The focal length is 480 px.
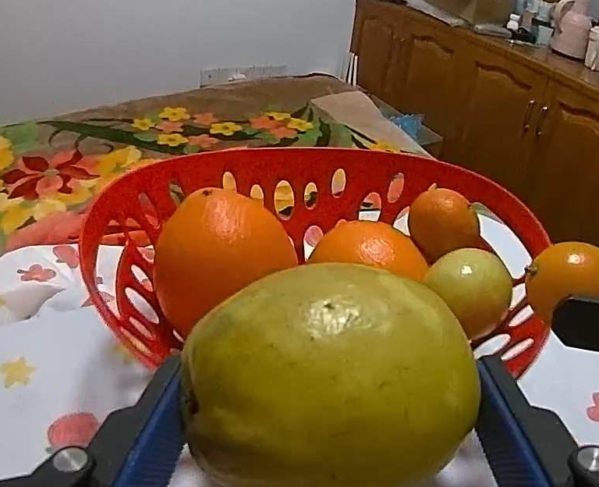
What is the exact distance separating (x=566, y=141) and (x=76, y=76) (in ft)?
6.102

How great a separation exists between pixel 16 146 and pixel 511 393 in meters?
1.239

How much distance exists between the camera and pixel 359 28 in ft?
7.012

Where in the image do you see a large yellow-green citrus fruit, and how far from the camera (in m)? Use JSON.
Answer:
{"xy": [334, 382], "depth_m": 0.082}

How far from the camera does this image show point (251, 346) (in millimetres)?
90

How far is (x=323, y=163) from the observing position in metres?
0.341

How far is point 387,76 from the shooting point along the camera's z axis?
6.713 feet

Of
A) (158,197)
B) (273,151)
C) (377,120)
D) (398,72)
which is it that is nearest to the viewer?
(158,197)

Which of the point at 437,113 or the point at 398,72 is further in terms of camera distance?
the point at 398,72

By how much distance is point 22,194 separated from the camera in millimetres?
897

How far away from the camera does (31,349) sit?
27.2 cm

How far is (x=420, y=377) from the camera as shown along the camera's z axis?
0.086 metres

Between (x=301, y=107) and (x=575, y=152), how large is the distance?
84.6 centimetres

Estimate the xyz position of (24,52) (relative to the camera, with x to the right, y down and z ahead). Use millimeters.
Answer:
(-1124, -755, 1594)

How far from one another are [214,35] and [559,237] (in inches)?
63.30

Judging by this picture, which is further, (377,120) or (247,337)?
(377,120)

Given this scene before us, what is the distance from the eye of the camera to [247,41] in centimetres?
202.5

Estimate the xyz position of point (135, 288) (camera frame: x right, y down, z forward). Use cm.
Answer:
(-8.7, 2.4, 24.4)

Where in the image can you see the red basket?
(108, 250)
